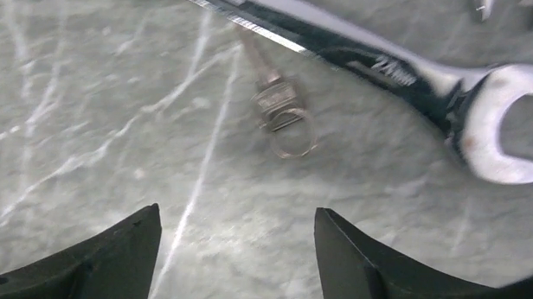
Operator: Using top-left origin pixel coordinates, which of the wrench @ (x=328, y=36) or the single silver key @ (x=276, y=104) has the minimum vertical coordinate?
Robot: The wrench
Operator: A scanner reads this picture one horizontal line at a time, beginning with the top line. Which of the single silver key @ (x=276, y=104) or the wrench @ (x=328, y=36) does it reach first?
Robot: The wrench
